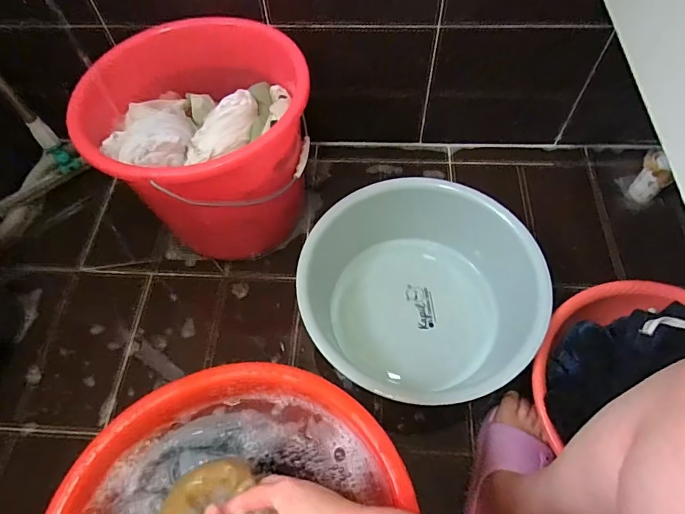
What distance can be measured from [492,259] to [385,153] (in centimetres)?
38.3

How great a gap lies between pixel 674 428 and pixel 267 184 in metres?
0.563

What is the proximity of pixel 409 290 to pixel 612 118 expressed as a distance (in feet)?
2.173

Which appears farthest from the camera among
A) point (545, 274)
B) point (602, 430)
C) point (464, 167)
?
point (464, 167)

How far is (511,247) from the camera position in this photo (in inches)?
29.05

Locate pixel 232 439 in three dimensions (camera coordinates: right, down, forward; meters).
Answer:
(-0.124, 0.206, 0.504)

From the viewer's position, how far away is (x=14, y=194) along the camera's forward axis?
95.5cm

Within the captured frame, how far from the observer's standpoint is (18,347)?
79.8 centimetres

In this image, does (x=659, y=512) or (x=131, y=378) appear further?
(x=131, y=378)

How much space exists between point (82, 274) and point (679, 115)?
39.52 inches

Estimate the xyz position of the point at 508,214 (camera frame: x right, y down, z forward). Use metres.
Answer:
(0.277, -0.071, 0.749)

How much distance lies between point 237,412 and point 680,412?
1.362 feet

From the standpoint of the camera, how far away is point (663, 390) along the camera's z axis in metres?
0.341

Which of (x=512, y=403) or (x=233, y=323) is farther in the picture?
(x=233, y=323)

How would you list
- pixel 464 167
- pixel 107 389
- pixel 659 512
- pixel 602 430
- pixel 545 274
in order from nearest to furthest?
1. pixel 659 512
2. pixel 602 430
3. pixel 545 274
4. pixel 107 389
5. pixel 464 167

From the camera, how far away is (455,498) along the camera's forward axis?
665mm

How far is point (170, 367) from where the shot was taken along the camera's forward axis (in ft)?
2.620

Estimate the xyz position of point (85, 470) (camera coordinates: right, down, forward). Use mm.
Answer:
(-253, 210, 441)

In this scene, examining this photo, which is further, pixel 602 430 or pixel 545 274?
pixel 545 274

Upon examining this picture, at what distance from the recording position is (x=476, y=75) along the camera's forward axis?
975 mm

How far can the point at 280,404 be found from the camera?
1.688ft

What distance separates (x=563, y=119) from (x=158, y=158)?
784 millimetres

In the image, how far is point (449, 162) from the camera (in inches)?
39.48
